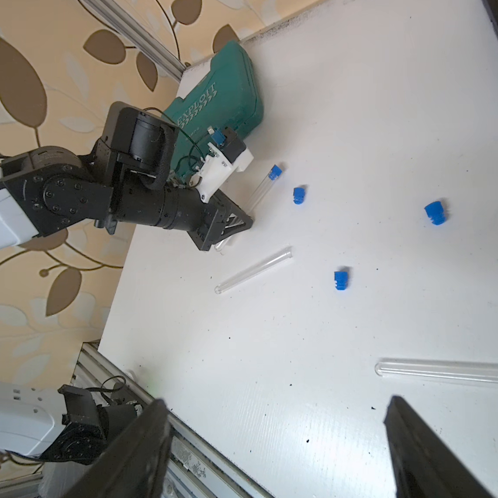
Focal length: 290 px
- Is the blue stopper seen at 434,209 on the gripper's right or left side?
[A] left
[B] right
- [B] right
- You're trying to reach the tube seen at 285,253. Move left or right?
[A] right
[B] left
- [A] right
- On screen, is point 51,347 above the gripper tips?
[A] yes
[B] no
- [A] yes
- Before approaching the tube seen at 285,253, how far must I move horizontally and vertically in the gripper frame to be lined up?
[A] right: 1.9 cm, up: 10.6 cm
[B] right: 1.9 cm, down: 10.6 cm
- [B] right: 1.9 cm, down: 10.6 cm
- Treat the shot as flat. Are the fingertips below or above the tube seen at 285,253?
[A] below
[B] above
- [A] below
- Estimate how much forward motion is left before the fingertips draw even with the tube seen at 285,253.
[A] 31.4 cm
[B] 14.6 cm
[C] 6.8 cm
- [A] 31.4 cm
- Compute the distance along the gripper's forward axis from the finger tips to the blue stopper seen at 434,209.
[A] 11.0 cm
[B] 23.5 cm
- [B] 23.5 cm
